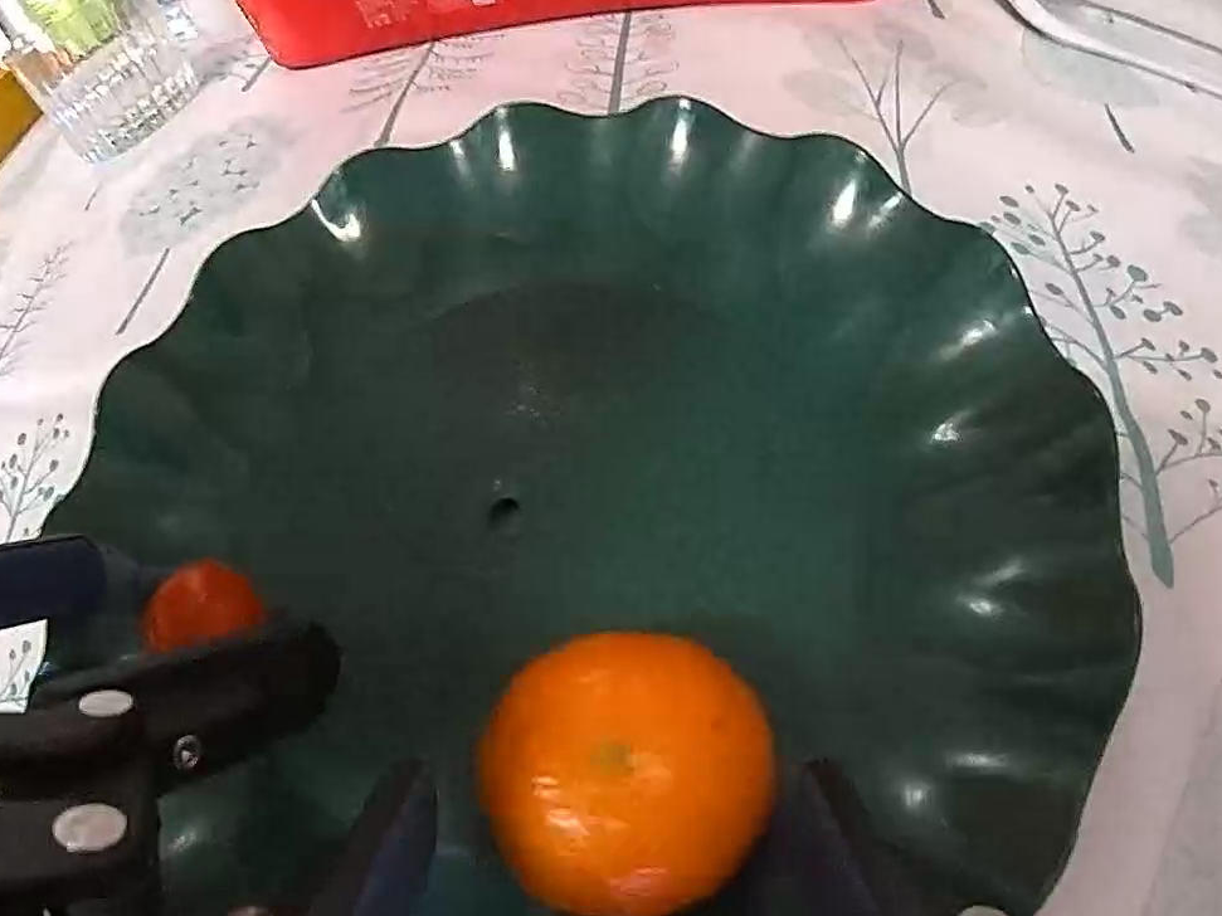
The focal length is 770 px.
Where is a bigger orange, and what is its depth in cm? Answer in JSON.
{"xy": [627, 773], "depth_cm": 10.4}
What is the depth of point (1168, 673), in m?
0.133
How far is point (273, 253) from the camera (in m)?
0.185
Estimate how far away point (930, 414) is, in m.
0.147
